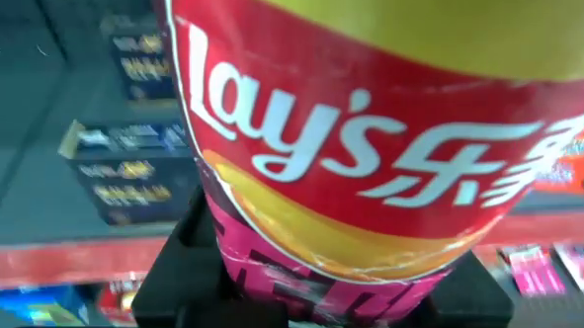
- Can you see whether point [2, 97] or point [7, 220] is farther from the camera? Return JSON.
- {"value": "point [2, 97]"}
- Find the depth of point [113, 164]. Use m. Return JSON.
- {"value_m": 0.245}
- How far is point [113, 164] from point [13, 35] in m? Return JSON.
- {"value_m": 0.345}
